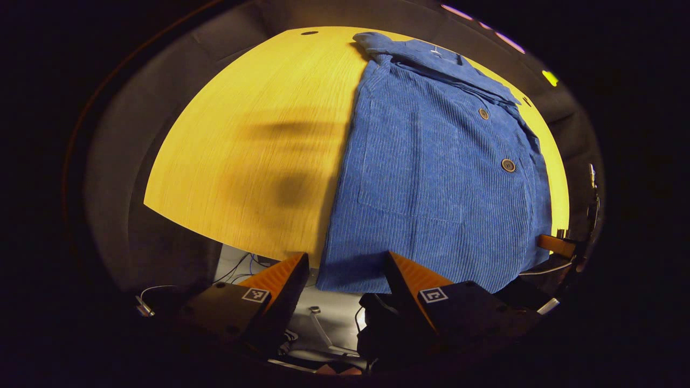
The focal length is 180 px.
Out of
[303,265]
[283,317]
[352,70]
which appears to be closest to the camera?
[283,317]

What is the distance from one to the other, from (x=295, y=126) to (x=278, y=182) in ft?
0.239

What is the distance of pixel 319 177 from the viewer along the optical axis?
15.8 cm

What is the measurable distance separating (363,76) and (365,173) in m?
0.162

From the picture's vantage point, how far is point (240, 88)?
0.181 m

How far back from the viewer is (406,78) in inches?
6.94

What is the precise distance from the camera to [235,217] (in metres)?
0.151

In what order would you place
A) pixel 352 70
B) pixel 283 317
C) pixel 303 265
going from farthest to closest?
1. pixel 352 70
2. pixel 303 265
3. pixel 283 317

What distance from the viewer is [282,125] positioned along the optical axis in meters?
0.167

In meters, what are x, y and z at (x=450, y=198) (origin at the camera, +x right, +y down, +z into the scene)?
(0.107, -0.001, 0.153)

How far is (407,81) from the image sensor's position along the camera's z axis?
0.582 ft

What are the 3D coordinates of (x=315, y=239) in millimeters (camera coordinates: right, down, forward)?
(-27, 41, 149)

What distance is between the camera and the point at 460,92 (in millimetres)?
178

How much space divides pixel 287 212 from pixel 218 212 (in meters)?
0.086

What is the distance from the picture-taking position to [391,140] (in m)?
0.162

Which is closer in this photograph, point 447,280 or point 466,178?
point 447,280

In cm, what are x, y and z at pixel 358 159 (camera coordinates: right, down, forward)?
(1.2, -4.2, 15.5)

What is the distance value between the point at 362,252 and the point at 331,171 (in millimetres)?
88

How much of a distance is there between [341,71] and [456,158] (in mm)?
204

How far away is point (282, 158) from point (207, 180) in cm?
10.5

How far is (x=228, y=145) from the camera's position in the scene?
0.164 m

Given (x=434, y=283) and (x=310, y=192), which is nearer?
(x=434, y=283)
